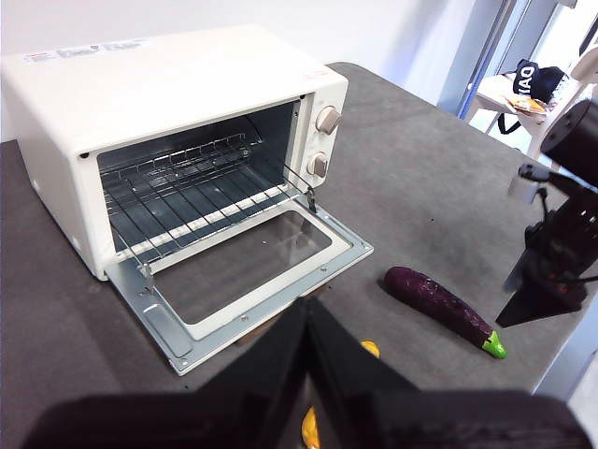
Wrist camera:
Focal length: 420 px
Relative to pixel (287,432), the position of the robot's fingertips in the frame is higher.
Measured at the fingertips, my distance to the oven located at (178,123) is 35.6 centimeters.
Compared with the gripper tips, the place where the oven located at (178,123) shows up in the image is higher.
